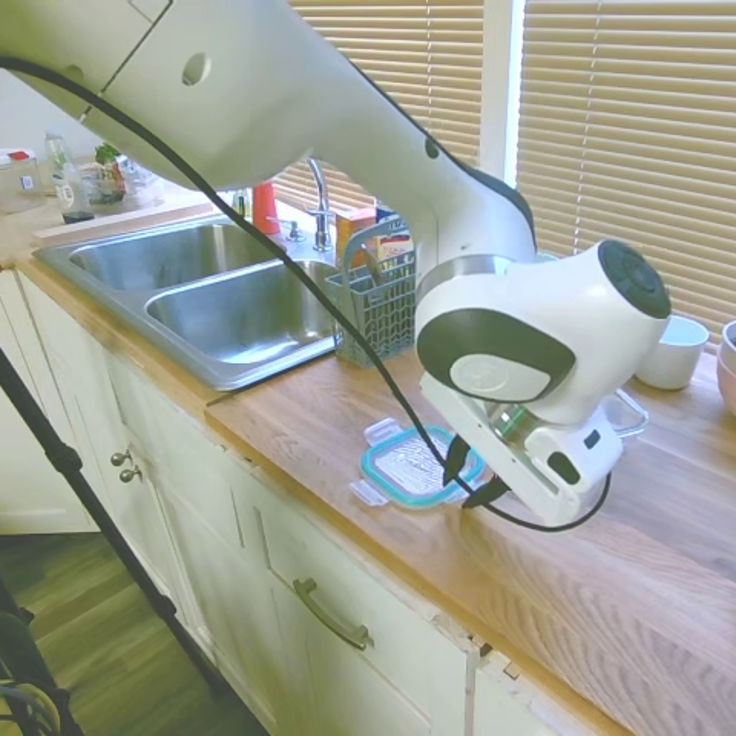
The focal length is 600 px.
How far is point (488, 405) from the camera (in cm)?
51.0
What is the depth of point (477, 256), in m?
0.407
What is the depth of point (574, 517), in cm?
51.8
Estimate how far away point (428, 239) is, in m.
0.444
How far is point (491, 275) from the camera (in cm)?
39.6
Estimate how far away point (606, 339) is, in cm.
40.1
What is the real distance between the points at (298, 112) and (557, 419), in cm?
29.1
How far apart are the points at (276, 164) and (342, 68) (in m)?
0.070
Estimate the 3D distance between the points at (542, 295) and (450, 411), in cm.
21.8
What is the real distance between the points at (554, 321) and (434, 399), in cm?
22.0
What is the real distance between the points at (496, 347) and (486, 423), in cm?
18.3
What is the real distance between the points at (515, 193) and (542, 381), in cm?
15.9
